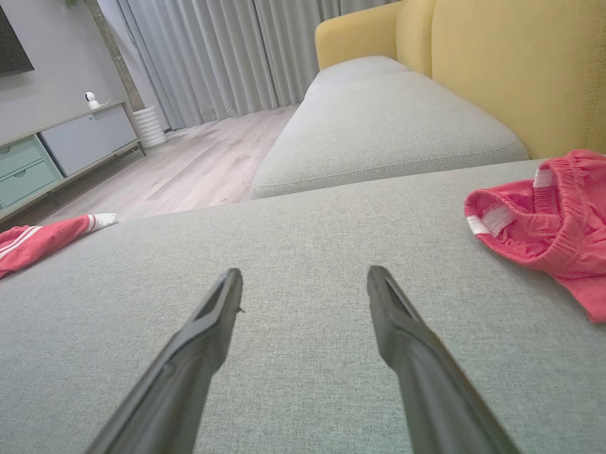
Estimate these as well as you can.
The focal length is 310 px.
Relative to the camera, the spot at <355, 84> sits at a depth of 1.26 m.
The depth of the spot at <502, 276> is 0.23 m.
The distance from the camera to the spot at <236, 232> is 0.38 m.
